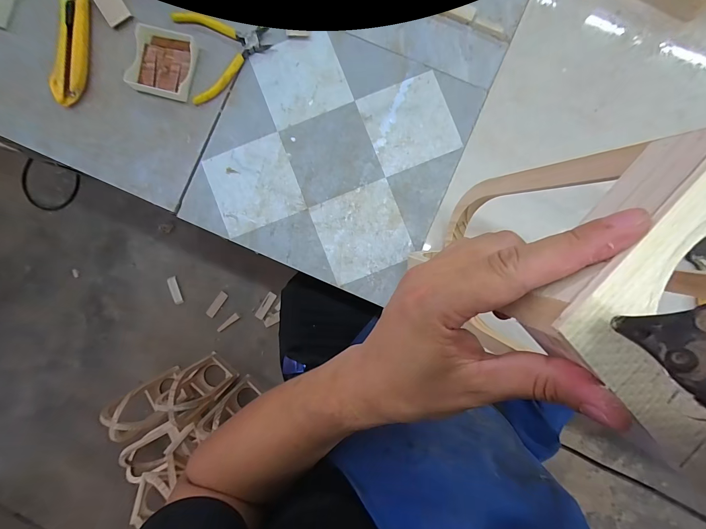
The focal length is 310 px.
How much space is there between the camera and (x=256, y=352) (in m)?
1.09

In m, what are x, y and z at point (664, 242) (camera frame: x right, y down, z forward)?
(0.122, -0.009, 0.123)

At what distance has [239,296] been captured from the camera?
3.545 feet

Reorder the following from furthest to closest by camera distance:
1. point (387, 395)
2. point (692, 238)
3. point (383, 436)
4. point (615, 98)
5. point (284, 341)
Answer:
1. point (284, 341)
2. point (615, 98)
3. point (383, 436)
4. point (387, 395)
5. point (692, 238)

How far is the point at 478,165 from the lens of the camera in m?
0.39

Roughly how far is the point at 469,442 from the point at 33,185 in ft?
5.07

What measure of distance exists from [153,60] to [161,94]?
0.155 feet

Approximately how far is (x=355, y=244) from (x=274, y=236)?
10.1cm

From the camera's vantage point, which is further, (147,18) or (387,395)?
(147,18)

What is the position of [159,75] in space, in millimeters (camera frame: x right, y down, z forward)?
(-241, -235, 391)

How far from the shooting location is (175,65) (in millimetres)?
392

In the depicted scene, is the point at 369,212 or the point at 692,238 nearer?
the point at 692,238

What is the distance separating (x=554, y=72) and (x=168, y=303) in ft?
3.88

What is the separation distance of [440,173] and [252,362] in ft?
3.14

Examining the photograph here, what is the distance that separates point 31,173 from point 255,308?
945 mm

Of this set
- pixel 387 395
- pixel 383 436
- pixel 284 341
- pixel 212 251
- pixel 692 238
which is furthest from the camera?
pixel 212 251

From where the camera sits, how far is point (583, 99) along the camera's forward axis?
390 mm

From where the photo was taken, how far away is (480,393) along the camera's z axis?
0.517 ft

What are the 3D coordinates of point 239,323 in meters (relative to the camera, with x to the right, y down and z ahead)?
(-0.394, 0.204, 1.090)

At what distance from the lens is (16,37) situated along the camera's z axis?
1.314 feet

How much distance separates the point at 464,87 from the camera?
15.61 inches

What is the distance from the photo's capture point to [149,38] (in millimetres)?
391

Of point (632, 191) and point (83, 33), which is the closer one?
point (632, 191)
